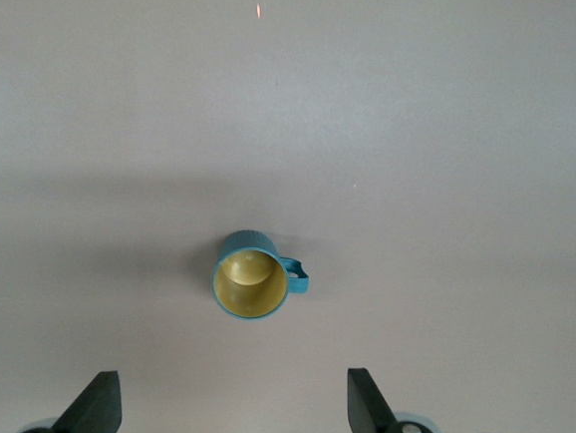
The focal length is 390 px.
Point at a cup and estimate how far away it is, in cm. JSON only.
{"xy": [253, 279], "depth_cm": 49.6}
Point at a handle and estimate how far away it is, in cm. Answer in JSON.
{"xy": [298, 283], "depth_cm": 42.1}
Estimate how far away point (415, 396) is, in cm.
55.6
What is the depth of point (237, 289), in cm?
47.9
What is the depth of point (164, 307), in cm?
51.0
